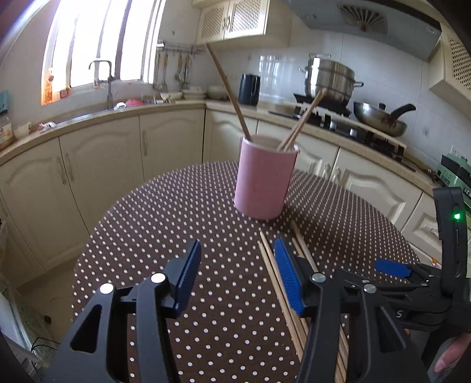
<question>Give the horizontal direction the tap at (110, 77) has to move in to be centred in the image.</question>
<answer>Right.</answer>
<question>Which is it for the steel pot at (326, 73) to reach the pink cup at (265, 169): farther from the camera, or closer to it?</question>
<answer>Closer.</answer>
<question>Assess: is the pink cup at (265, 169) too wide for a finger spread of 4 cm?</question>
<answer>Yes.</answer>
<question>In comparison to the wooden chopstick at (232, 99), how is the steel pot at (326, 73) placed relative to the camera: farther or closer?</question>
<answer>Farther.</answer>
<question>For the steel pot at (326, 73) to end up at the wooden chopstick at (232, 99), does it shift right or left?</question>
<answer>Left.</answer>
